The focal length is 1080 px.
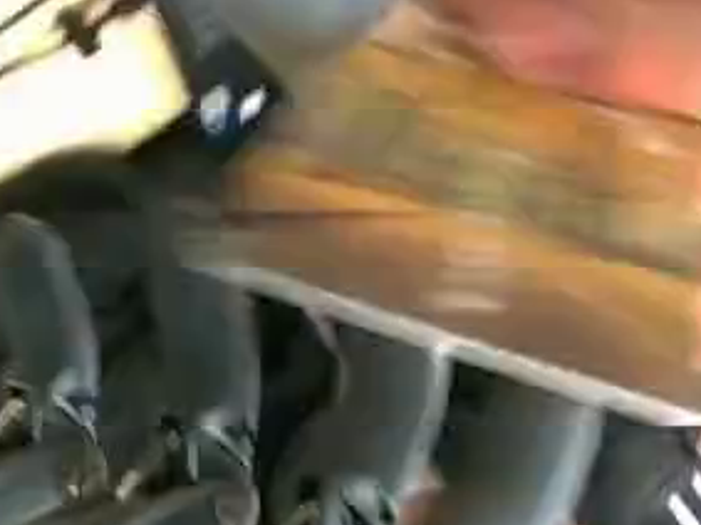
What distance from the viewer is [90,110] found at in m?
0.620

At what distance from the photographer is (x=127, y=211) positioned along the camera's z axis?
64.0 centimetres

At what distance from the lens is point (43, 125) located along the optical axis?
0.605m

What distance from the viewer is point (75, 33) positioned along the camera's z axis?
1.788 ft

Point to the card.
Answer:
[474,226]
